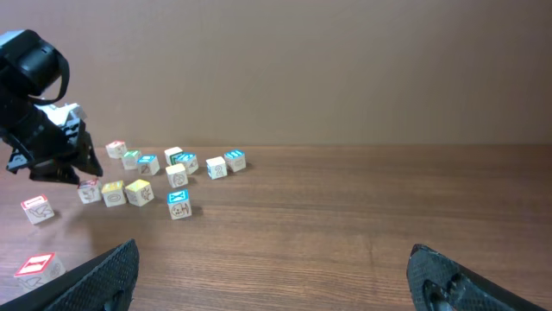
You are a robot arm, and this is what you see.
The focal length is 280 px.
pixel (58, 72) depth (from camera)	15.0 inches.
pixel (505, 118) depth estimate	22.3 inches.
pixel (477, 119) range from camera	22.6 inches.
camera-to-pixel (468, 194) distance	17.0 inches.
